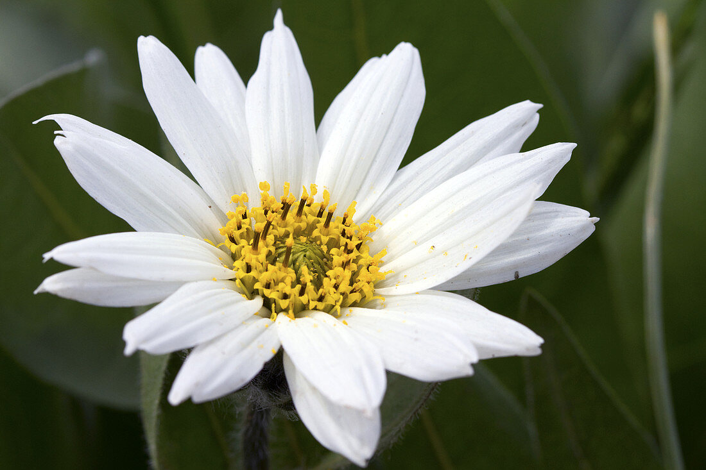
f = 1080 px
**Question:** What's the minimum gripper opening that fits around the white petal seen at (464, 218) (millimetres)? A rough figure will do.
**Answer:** 13

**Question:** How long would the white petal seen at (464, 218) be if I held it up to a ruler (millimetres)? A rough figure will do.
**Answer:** 38

